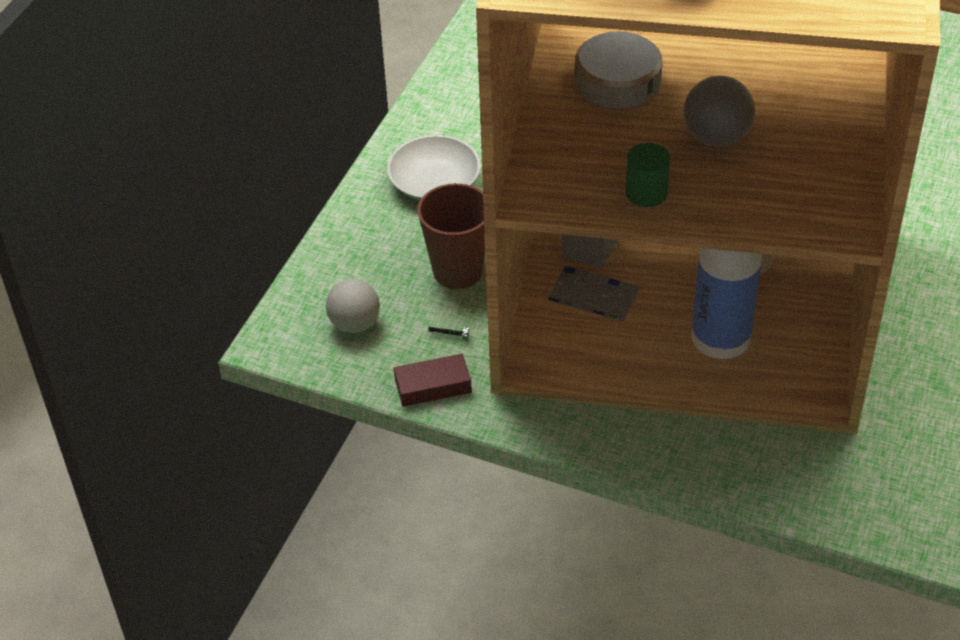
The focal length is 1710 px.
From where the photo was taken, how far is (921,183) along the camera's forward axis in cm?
193.8

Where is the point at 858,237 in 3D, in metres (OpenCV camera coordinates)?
(0.339, -0.074, 1.534)

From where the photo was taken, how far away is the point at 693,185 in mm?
1586

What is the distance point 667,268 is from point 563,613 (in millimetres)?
971

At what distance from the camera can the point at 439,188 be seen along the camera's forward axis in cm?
181.9

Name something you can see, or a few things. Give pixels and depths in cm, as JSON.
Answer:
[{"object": "ball", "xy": [352, 306], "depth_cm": 176.8}, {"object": "bowl", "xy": [432, 164], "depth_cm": 197.7}]

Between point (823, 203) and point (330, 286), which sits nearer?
point (823, 203)

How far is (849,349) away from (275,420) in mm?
1088

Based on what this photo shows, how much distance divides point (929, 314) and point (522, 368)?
0.44m

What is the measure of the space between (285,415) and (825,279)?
1057mm

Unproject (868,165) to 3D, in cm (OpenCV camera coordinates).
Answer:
(36.3, -14.4, 159.7)

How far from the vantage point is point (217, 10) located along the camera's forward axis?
206.8cm

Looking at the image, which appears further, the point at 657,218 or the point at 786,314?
the point at 786,314

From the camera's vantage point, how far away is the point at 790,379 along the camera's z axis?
5.692 feet

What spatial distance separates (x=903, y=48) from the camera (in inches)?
53.01

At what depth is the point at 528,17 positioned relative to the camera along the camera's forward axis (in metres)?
1.39

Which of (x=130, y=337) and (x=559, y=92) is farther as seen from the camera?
(x=130, y=337)

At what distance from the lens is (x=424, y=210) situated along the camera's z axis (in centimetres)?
181.4
